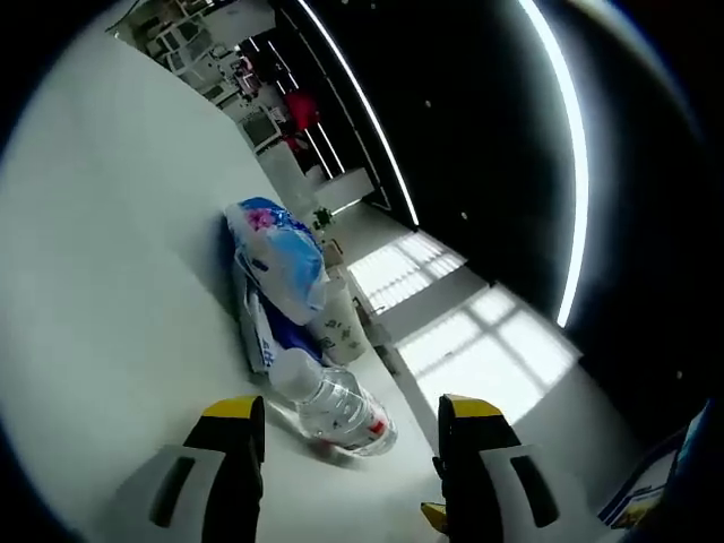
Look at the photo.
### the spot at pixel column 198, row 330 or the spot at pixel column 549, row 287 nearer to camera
the spot at pixel column 198, row 330

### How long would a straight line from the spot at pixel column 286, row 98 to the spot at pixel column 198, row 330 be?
3.88m

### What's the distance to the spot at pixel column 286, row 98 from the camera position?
2.63m

